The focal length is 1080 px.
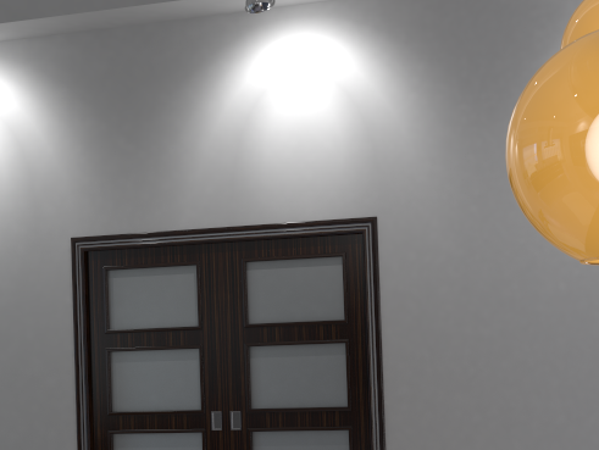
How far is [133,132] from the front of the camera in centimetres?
606

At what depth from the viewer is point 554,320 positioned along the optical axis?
5.19 meters

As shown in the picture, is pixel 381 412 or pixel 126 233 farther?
pixel 126 233

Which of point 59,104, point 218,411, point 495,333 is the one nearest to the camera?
point 495,333

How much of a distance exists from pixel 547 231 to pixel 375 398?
13.7 feet

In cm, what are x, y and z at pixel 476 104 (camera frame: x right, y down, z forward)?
(89, -60, 542)

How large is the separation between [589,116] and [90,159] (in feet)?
16.7

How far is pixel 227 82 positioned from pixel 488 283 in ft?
5.83

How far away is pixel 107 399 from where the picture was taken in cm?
599

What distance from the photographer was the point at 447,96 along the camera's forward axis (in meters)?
5.48

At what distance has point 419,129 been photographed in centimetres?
551

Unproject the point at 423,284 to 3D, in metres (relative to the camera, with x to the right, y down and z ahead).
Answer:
(0.63, 0.30, 5.43)

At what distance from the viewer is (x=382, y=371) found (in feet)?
17.9

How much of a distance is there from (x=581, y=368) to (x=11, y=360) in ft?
10.4

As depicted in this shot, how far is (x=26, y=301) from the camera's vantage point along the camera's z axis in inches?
244

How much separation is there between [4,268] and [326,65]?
7.12ft

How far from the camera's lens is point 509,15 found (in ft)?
17.7

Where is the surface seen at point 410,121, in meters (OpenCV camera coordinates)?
(0.57, -0.53, 5.53)

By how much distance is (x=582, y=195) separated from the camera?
129 cm

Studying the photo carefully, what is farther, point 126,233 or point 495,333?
point 126,233

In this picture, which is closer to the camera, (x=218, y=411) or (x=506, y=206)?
(x=506, y=206)

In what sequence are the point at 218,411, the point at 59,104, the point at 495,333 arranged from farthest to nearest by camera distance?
the point at 59,104, the point at 218,411, the point at 495,333

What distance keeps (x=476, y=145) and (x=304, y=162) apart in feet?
2.99
